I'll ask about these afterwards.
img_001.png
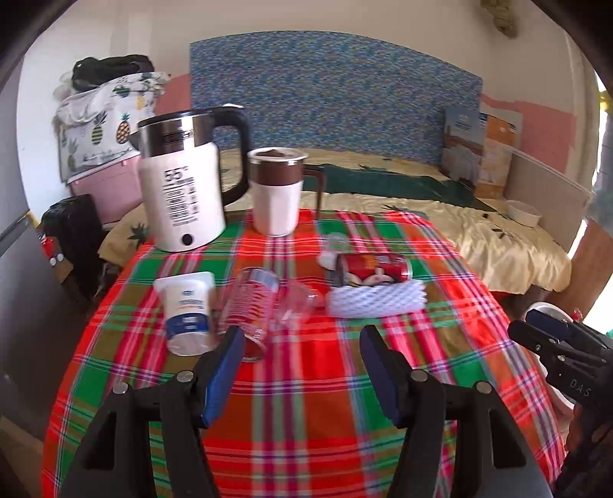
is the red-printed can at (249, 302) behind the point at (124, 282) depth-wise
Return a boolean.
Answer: False
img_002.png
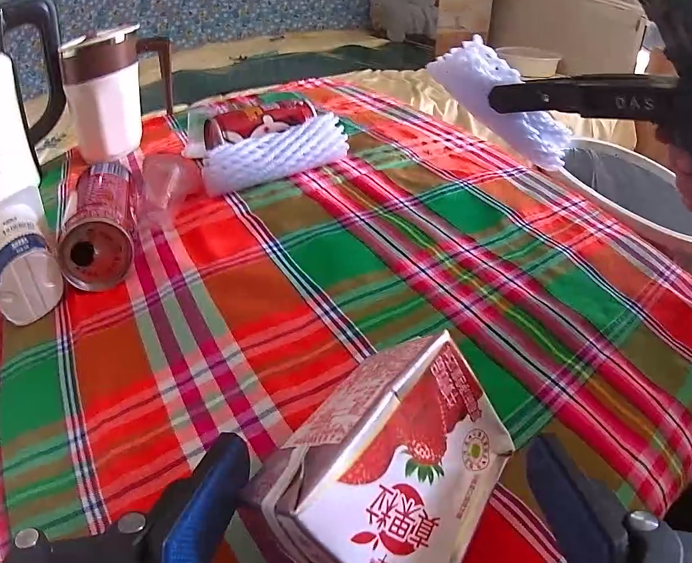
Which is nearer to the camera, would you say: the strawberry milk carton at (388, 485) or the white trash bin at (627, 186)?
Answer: strawberry milk carton
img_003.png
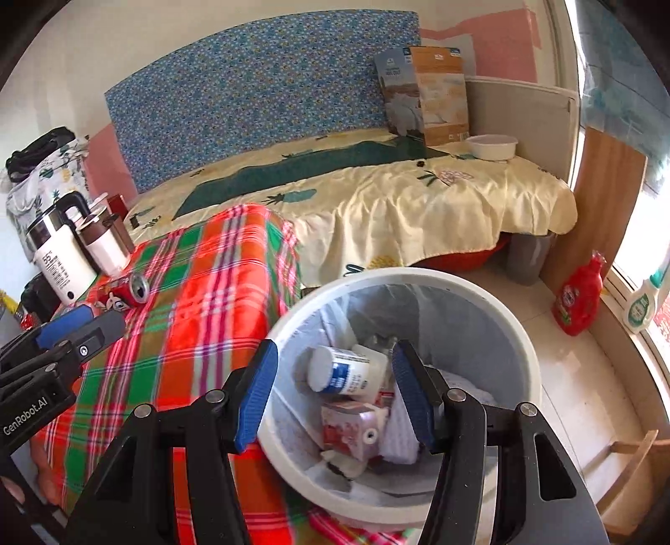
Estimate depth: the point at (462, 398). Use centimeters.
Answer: 7.1
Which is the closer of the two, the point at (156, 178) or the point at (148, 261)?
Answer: point at (148, 261)
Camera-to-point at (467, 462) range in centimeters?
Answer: 4.6
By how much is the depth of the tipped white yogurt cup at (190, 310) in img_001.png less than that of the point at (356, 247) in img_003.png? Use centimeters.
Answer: 44.2
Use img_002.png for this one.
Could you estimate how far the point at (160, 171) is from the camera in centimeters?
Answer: 25.5
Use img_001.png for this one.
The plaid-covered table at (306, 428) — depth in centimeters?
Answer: 15.8
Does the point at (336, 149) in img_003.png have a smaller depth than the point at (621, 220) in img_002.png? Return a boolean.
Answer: False
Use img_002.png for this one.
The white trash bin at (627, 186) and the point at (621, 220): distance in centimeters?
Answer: 22.4
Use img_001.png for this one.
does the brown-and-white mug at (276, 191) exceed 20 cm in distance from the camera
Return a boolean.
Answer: True
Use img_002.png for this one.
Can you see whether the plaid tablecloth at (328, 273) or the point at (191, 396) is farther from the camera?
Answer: plaid tablecloth at (328, 273)
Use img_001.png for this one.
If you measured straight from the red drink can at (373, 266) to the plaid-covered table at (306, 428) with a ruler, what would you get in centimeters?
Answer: 18.4
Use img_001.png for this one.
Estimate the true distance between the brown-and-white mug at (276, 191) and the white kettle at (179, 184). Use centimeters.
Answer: 14.4
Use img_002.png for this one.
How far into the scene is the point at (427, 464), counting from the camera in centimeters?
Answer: 9.3
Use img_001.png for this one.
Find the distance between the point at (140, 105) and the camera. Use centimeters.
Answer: 65.4
